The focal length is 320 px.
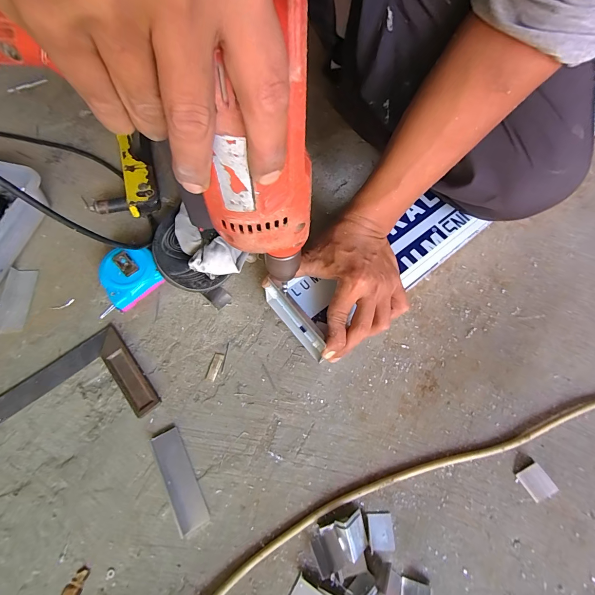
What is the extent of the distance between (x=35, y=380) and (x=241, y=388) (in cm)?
22.7

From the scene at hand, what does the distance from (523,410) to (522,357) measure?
0.210 feet

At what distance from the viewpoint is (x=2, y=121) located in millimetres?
526

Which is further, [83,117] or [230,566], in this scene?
[83,117]

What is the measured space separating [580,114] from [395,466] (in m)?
0.38

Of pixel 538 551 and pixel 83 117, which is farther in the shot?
pixel 83 117

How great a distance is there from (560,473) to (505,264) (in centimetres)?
25.7

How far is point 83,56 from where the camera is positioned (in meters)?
0.12

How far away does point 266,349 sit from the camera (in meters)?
0.38

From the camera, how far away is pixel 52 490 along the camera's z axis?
0.32 meters

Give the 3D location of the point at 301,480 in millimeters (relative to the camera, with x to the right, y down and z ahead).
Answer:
(4, 190, 332)

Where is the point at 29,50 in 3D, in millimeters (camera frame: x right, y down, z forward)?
(-116, -107, 138)

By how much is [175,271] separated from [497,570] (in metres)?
0.45

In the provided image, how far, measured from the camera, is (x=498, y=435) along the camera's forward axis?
35.5 cm

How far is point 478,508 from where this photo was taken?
32.6 centimetres

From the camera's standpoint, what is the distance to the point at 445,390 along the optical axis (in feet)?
1.22

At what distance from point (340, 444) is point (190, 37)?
354 millimetres

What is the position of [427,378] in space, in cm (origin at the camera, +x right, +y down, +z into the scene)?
(15.4, 9.6, 37.8)

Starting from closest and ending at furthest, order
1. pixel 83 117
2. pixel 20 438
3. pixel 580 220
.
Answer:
pixel 20 438, pixel 580 220, pixel 83 117

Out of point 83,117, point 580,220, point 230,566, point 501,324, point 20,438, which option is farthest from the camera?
point 83,117

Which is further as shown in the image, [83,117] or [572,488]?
[83,117]

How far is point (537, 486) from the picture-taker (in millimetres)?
328

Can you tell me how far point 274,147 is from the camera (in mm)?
155
